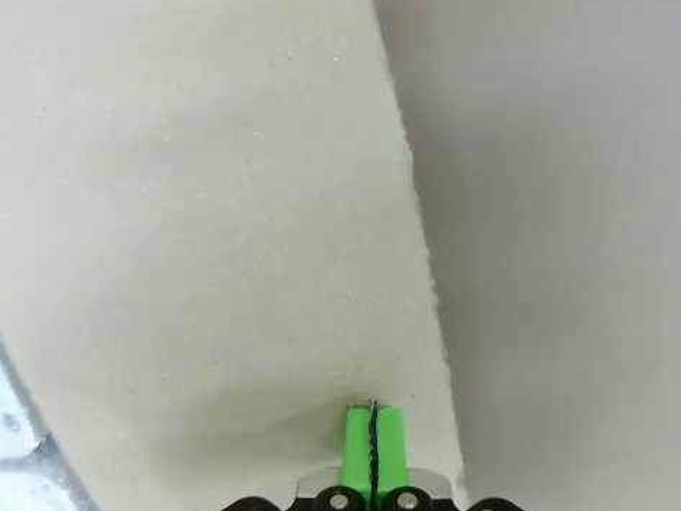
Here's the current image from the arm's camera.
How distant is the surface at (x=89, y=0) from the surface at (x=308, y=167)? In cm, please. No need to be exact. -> 6 centimeters.
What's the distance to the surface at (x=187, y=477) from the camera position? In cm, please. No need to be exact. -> 14 centimeters.
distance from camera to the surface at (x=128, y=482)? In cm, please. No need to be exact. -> 14 centimeters.
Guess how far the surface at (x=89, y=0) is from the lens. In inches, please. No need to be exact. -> 4 inches.
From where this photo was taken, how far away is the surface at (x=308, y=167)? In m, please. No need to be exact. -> 0.11 meters.
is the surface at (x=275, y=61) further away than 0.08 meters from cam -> Yes.
